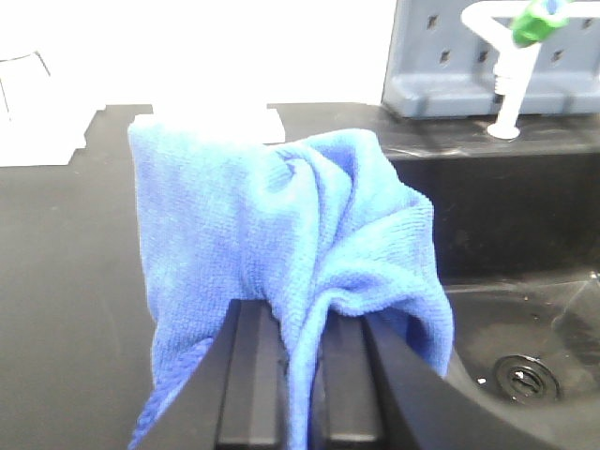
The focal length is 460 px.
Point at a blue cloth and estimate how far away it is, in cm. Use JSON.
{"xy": [273, 234], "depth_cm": 11.1}
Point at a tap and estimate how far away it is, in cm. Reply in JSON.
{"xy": [512, 67], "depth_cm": 50.4}
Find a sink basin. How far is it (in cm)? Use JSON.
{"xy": [525, 356], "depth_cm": 72.5}
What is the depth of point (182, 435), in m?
0.07
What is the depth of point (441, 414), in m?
0.07
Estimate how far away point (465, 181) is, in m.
0.70
